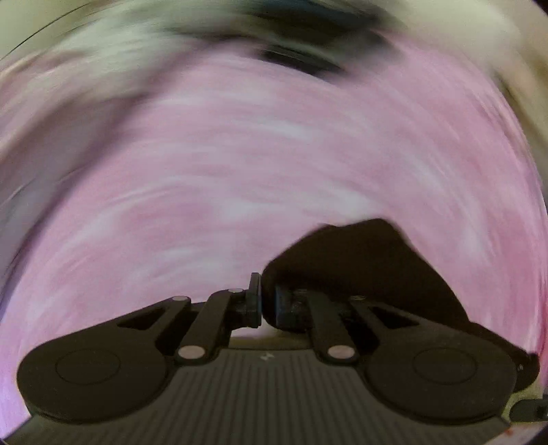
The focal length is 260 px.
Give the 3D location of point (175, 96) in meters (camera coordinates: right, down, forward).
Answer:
(-0.181, -0.239, 0.424)

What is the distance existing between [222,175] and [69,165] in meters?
0.282

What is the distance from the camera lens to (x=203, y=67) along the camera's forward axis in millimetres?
479

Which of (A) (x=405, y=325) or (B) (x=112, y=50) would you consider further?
(B) (x=112, y=50)

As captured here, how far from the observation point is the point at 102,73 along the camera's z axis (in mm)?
329

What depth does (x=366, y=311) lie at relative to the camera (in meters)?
0.081

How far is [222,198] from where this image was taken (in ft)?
0.972

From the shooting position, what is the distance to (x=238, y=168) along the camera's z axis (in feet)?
1.044

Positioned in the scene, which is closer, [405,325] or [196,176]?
[405,325]

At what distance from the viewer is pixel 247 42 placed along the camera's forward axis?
54.6cm

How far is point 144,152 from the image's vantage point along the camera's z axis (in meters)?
0.348

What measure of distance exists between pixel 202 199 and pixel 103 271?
0.508ft

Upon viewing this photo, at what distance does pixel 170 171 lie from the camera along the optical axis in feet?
1.064

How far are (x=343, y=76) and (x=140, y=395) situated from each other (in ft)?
1.763

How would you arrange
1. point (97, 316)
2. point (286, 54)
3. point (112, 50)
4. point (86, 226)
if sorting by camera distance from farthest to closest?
point (286, 54)
point (112, 50)
point (86, 226)
point (97, 316)

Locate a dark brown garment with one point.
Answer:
(370,260)

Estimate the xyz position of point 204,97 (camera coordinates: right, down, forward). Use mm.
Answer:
(-118, -222, 413)

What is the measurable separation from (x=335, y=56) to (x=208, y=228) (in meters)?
0.434

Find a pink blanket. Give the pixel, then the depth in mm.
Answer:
[240,154], 331 mm
